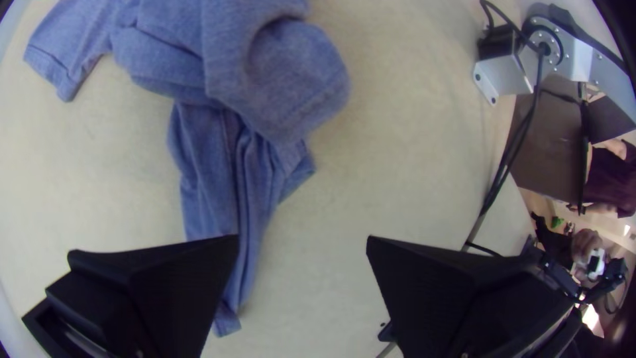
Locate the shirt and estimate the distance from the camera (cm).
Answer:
(218, 125), 13.6 cm

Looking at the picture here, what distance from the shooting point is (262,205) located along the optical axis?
0.526 feet

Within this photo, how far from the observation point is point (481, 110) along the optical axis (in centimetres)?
18.8

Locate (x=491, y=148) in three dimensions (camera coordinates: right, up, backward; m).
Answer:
(0.227, 0.042, -0.201)

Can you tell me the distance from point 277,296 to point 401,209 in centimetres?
13.6

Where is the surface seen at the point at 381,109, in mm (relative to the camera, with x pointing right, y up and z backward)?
(63, 59, -168)

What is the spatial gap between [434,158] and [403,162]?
38 millimetres

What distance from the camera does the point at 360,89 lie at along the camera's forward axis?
16.1 cm

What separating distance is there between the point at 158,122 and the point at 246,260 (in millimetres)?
123

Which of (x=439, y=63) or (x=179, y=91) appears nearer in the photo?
(x=179, y=91)

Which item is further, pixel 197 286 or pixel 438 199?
pixel 438 199

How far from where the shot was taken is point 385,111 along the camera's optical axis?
0.169 metres

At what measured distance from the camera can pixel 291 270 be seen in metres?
0.183

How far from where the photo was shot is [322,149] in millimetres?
166

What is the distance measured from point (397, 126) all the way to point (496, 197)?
0.197 metres

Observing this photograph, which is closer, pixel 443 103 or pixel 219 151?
pixel 219 151

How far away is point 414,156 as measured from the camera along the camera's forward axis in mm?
182

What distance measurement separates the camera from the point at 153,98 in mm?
135
